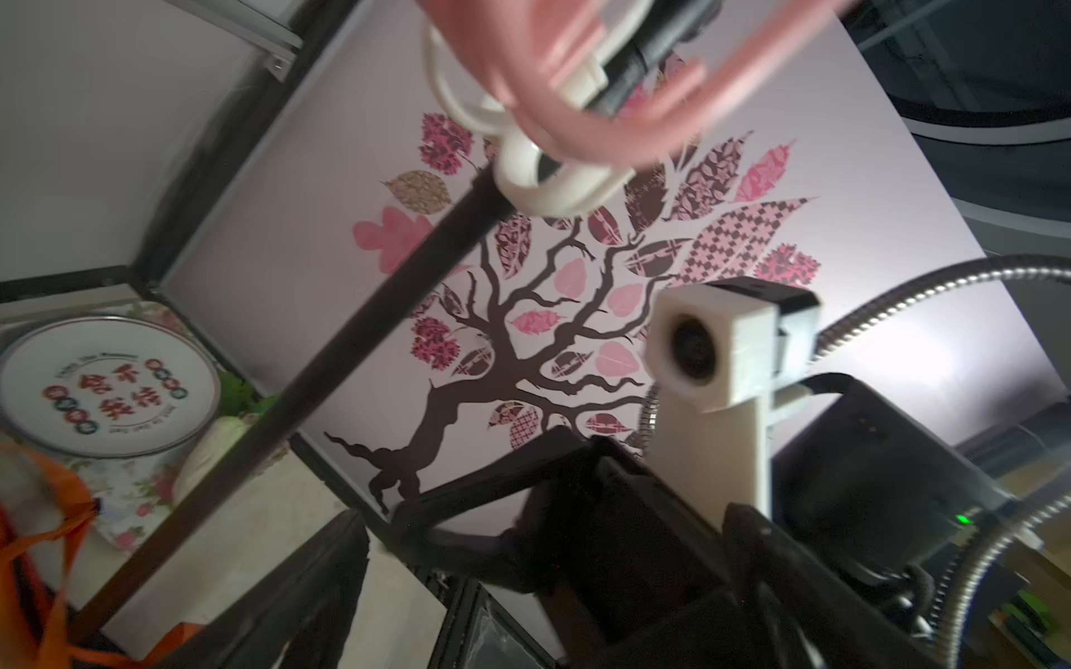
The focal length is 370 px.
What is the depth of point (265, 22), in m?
0.453
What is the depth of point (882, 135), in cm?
48.3
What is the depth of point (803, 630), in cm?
7.0
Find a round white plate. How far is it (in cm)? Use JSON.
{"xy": [109, 388], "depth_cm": 46.6}
